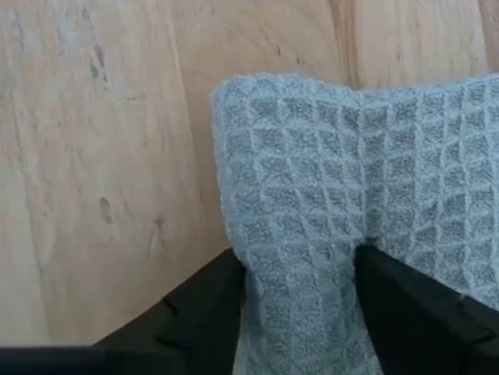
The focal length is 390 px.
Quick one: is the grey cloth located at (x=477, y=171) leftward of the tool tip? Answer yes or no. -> no
